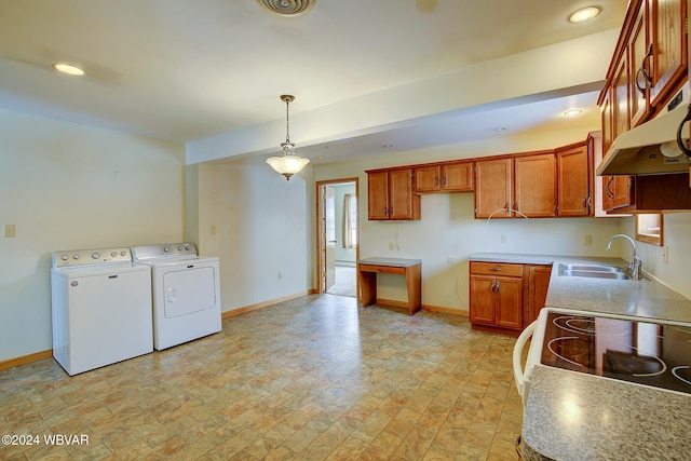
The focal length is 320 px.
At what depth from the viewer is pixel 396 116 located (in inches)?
103

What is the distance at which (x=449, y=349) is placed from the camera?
3.33 meters

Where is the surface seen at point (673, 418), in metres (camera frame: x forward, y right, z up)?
(0.70, 0.71, -0.41)

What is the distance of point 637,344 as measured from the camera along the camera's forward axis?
1177 mm

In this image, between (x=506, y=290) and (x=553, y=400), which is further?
(x=506, y=290)

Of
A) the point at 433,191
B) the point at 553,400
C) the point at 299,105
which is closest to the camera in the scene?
the point at 553,400

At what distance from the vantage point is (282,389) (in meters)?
2.58

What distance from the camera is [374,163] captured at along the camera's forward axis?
206 inches

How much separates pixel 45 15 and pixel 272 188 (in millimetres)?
3669

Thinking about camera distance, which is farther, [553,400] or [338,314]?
[338,314]

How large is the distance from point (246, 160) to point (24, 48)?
2832mm

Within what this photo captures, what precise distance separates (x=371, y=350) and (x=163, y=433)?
6.31 ft

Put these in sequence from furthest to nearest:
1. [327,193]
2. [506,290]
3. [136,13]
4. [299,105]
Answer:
[327,193]
[506,290]
[299,105]
[136,13]

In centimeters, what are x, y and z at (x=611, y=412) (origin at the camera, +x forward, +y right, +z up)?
(72, 60, -41)

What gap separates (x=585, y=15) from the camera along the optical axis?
1.74m

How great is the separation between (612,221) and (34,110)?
6131 mm

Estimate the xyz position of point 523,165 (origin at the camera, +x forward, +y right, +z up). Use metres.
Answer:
(3.83, 2.12, 0.77)

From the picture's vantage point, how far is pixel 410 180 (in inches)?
183

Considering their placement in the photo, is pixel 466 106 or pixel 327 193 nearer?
pixel 466 106

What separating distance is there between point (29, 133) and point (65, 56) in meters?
1.68

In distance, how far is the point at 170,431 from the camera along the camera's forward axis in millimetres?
2072

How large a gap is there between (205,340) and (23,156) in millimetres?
2586

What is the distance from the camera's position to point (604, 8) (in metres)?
1.67
